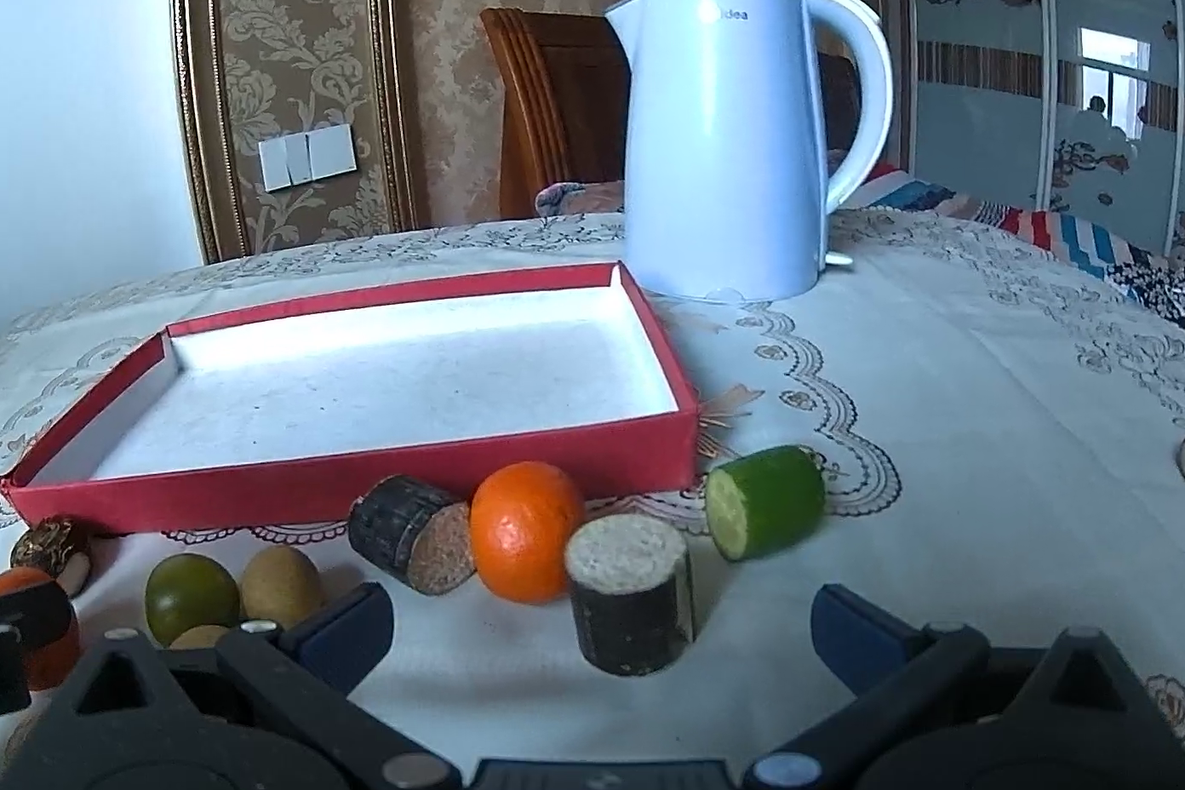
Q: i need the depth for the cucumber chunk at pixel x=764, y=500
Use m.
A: Roughly 0.196 m.
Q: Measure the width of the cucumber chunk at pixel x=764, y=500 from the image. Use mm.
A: Roughly 42 mm.
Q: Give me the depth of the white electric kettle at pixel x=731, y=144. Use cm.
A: Roughly 39.1 cm.
